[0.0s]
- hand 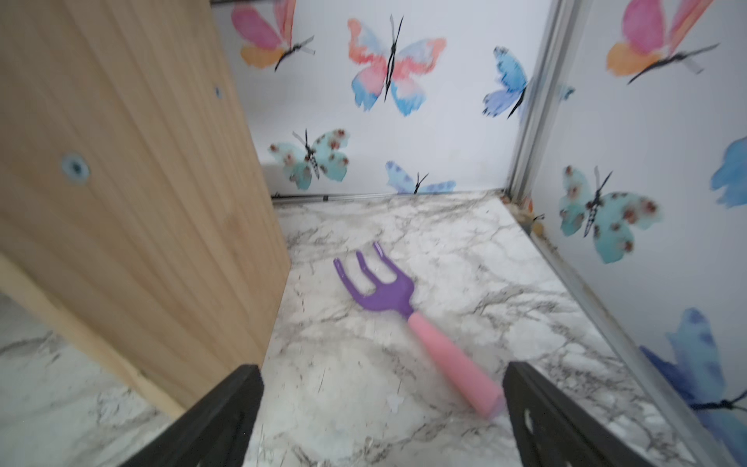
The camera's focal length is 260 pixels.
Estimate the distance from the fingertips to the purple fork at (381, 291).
The Euclidean distance from the gripper fingertips to the purple fork at (381, 291) is 21.6 cm.
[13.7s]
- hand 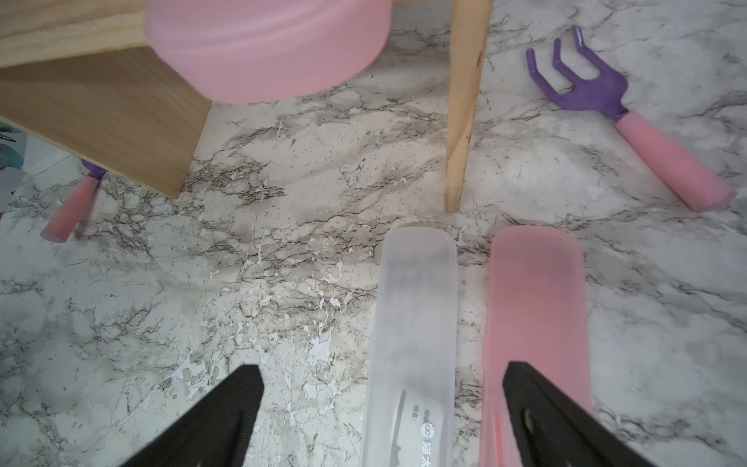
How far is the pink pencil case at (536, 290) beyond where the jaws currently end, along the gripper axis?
Along where the gripper points, the separation between its tips and the pink pencil case at (536, 290) is 12.8 cm.
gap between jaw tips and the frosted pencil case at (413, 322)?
Straight-line range from the fingertips to the frosted pencil case at (413, 322): 16.7 cm.
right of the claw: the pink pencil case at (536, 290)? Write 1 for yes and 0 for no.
1
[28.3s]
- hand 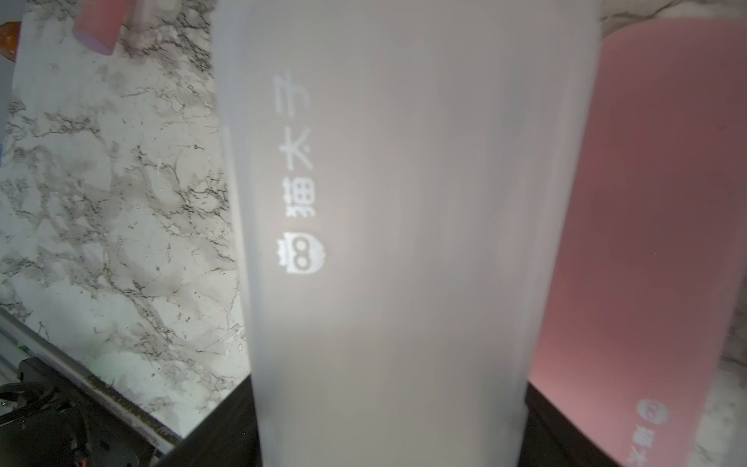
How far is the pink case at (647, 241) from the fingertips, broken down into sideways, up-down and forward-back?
To touch the pink case at (647, 241), the robot must shift its gripper 13.8 cm to the right, 2.4 cm up and 5.6 cm forward.
